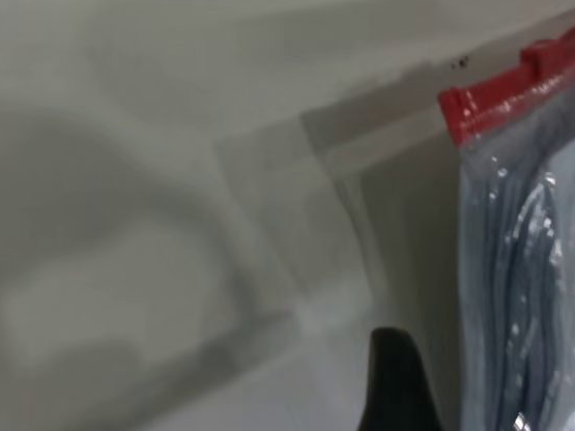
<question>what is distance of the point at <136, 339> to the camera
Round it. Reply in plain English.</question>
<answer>From where the picture was taken, the point at <136, 339> is about 0.13 metres away.</answer>
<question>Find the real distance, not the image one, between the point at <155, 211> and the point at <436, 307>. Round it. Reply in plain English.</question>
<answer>Measured in 3D, the distance from the point at <155, 211> to the point at <436, 307> is 0.09 metres.</answer>
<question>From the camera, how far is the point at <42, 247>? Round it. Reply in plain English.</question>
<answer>The point at <42, 247> appears at a camera distance of 0.12 metres.</answer>
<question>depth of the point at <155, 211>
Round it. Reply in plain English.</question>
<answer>The camera's distance to the point at <155, 211> comes out to 0.13 metres.</answer>
